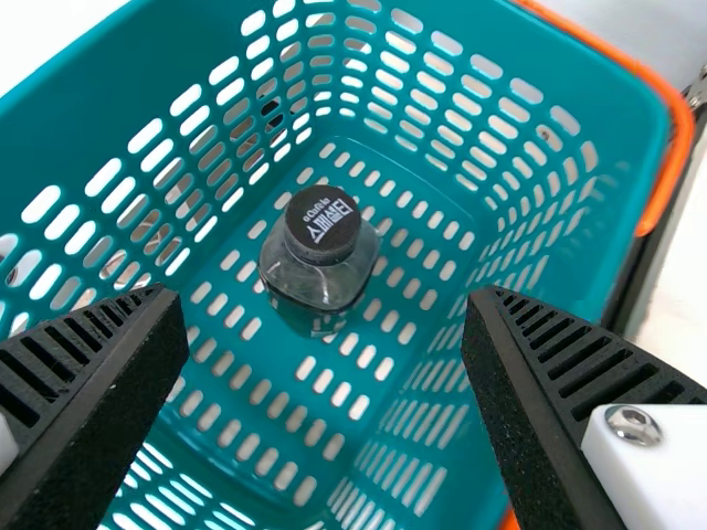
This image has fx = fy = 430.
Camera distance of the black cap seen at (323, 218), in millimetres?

approx. 218 millimetres

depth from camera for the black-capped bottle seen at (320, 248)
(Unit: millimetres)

approx. 212 millimetres

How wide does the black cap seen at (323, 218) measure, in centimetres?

approx. 3.7 centimetres

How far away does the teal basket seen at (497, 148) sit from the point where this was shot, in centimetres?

approx. 35.4 centimetres

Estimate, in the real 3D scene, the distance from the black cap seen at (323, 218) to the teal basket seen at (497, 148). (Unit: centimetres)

approx. 20.3 centimetres

